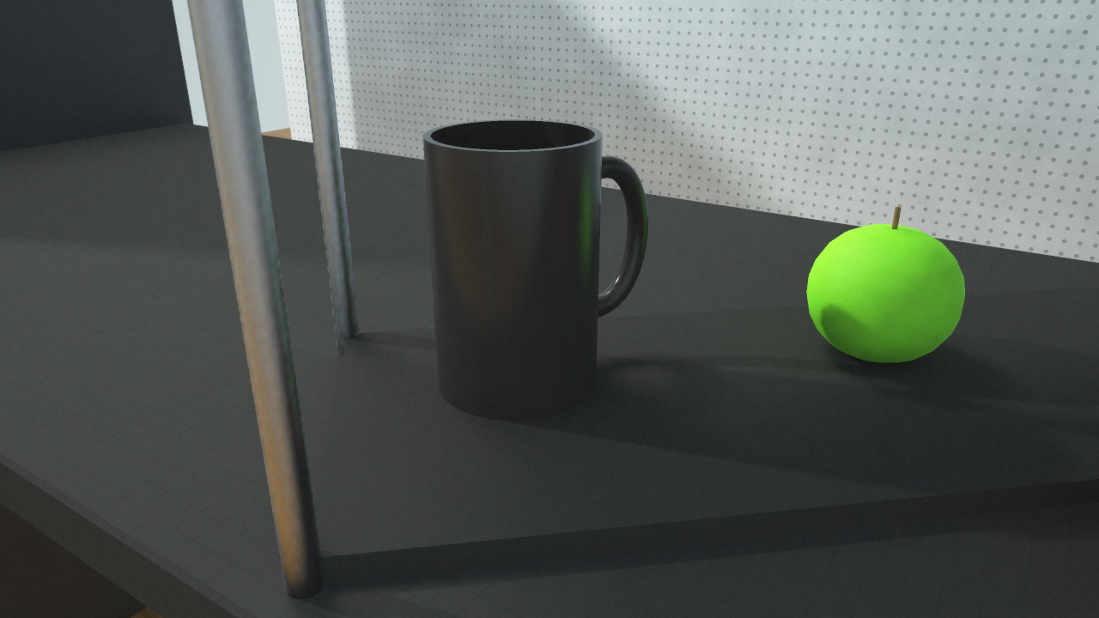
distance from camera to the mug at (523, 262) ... 0.298 m.
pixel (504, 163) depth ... 0.283 m.
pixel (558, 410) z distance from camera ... 0.329 m.
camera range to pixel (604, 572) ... 0.257 m.
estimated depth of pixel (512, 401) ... 0.321 m.
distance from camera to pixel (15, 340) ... 0.423 m.
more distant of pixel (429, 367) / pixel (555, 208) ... Pixel (429, 367).
